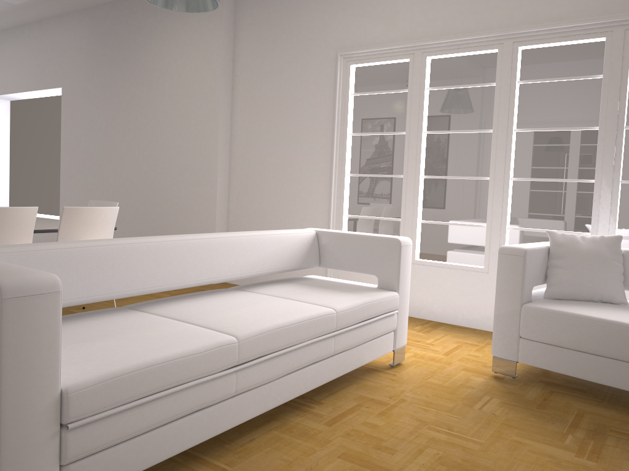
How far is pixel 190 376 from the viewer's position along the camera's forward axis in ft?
6.67

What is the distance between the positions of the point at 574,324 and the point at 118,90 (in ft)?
20.3

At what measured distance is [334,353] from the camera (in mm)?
2883

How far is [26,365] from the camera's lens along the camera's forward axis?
153cm

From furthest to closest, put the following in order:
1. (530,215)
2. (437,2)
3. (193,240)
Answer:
1. (437,2)
2. (530,215)
3. (193,240)

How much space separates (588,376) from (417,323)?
1.84 metres

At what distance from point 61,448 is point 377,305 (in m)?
1.95

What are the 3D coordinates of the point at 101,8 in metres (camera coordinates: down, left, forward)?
(-2.91, 2.87, 7.33)

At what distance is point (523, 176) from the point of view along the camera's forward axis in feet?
14.7

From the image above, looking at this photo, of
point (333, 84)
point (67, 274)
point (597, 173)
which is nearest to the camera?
point (67, 274)

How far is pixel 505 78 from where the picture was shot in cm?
450

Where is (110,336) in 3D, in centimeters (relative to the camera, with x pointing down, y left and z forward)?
(44, 80, 213)

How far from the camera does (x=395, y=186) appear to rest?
5154 mm

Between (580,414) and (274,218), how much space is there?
12.2 ft

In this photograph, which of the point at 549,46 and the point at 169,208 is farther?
the point at 169,208

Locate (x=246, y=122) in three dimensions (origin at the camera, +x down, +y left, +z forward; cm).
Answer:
(-115, 77, 614)

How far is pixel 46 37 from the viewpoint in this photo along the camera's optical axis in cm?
812

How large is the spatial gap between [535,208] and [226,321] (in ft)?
9.90

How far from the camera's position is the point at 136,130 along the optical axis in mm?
6976

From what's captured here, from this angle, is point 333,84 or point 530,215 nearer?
point 530,215

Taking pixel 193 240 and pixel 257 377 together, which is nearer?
pixel 257 377

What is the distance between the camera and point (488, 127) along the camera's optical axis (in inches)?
183

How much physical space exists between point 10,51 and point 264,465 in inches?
349
